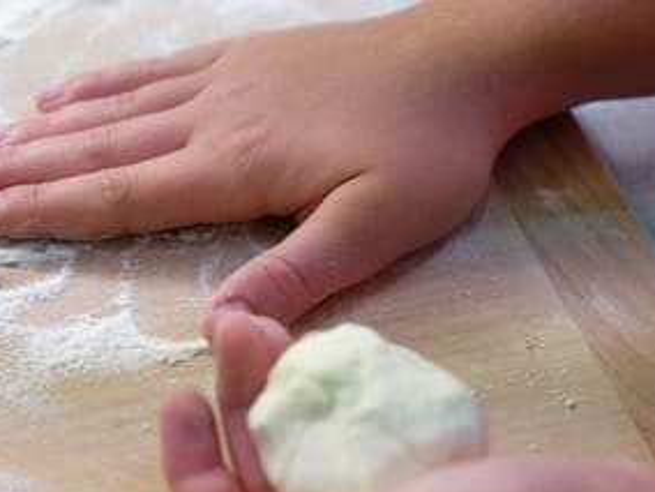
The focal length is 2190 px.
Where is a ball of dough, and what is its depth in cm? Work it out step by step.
Position in the image: (358, 421)
Endpoints: (252, 435), (478, 405)
Apparent size = √((478 − 252)² + (435 − 405)²) = 228 px
Physical size ≈ 6.3 cm
Distance = focal length × physical size ÷ apparent size = 2190 × 6.3 ÷ 228 = 60.5 cm
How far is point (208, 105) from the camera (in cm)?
71.7
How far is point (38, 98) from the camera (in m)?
0.75
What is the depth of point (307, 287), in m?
0.67
